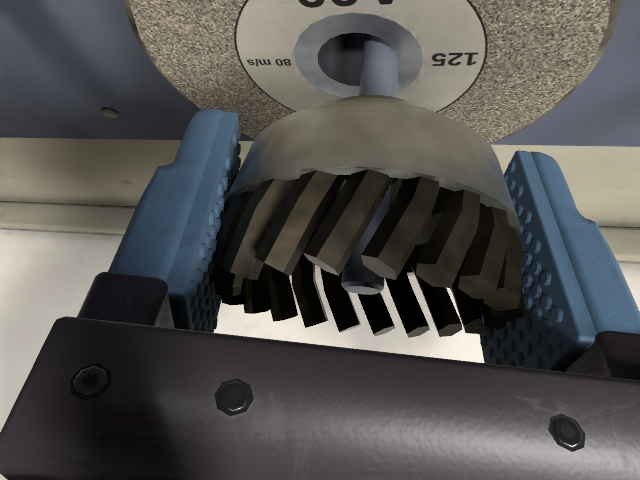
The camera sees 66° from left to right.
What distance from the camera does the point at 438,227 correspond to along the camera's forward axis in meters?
0.086

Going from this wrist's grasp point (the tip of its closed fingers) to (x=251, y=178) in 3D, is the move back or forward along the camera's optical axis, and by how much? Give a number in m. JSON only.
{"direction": "back", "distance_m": 0.034}

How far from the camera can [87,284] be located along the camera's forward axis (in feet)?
1.534

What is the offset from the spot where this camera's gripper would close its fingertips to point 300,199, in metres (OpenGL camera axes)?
(-0.015, -0.006, 0.045)

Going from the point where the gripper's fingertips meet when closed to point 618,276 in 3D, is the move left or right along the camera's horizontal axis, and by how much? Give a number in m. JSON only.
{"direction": "right", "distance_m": 0.044}

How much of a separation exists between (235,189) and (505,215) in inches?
2.11

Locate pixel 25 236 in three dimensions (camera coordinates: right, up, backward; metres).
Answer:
(-0.297, 0.004, -0.496)

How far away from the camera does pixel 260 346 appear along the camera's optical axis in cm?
6.7

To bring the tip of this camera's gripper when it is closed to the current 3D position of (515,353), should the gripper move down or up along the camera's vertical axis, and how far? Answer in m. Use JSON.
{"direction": "down", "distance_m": 0.038}

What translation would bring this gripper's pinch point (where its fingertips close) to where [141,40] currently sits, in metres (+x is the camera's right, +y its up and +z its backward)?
(-0.062, 0.042, -0.007)

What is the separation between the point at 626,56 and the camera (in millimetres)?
193

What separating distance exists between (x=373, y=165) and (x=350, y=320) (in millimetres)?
64

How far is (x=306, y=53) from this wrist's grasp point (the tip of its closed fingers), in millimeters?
41

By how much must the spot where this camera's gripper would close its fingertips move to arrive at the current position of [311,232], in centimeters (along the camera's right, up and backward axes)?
(-1.3, -1.2, 4.2)

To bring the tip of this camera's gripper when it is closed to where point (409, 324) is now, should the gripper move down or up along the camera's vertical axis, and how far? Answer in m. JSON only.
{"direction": "down", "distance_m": 0.036}

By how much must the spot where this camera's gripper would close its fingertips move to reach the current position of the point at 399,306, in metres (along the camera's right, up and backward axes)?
(0.010, -0.032, -0.007)

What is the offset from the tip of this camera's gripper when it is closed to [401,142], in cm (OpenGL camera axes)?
(0.3, 0.4, 4.2)

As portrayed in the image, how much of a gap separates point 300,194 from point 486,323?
56 mm

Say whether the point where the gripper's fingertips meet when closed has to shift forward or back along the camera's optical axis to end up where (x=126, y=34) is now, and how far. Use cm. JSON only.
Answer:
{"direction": "forward", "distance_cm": 8.2}

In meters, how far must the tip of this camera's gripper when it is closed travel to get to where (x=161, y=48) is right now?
0.070
